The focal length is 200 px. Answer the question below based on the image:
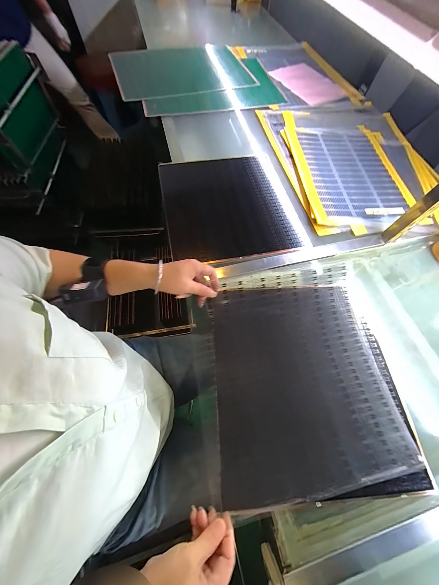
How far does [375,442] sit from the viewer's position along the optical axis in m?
0.348

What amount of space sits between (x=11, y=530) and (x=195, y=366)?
0.375 metres

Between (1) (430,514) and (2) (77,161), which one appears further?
(2) (77,161)

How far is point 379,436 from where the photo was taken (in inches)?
13.88

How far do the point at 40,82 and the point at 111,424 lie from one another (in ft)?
3.999

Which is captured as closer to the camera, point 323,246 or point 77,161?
point 323,246

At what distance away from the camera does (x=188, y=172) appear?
64.4 cm

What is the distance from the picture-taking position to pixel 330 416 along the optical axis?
1.197ft

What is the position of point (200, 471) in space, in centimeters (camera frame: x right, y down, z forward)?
(-3.9, 37.2, 41.9)

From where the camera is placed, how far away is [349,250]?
517 mm

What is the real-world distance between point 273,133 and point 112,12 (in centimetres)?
122.6

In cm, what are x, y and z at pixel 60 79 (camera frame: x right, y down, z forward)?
(-78.9, -105.5, 100.2)

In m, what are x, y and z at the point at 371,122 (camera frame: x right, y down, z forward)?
(0.567, -0.634, 0.753)

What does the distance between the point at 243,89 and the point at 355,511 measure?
128.3 centimetres

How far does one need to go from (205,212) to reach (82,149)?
736mm

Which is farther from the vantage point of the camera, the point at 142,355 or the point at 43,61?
the point at 43,61

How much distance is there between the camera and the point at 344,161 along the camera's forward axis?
0.655 metres

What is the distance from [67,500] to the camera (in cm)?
17.1

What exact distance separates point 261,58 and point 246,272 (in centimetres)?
133.1

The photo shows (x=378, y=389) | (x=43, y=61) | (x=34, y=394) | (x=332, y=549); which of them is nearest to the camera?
(x=34, y=394)

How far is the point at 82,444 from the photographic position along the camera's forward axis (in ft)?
0.625

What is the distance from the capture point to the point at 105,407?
0.217 meters

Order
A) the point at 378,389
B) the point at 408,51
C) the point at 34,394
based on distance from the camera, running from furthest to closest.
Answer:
1. the point at 408,51
2. the point at 378,389
3. the point at 34,394
